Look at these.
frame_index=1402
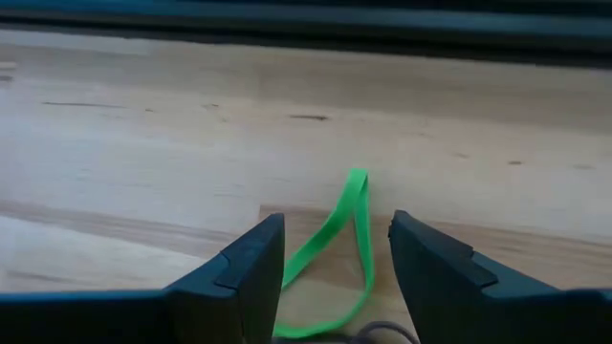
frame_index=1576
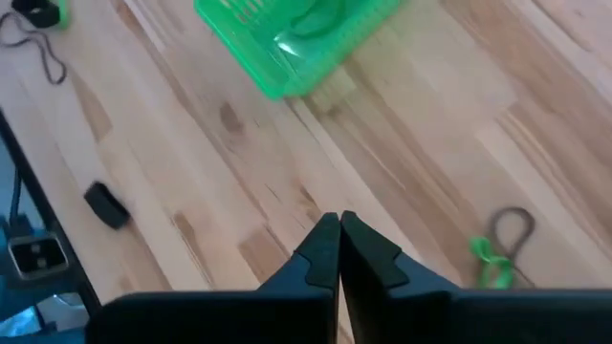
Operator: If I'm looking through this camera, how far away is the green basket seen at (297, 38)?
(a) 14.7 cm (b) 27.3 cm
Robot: (b)
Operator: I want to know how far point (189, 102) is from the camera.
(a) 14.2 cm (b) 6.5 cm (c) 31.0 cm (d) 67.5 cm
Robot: (c)
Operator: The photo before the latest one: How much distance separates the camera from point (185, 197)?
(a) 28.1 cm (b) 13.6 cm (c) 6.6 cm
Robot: (b)
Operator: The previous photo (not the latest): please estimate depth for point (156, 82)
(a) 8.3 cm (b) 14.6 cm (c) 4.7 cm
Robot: (b)
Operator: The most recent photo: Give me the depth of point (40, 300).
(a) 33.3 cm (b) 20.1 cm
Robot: (a)
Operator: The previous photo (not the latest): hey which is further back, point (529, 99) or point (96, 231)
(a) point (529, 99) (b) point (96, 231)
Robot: (b)
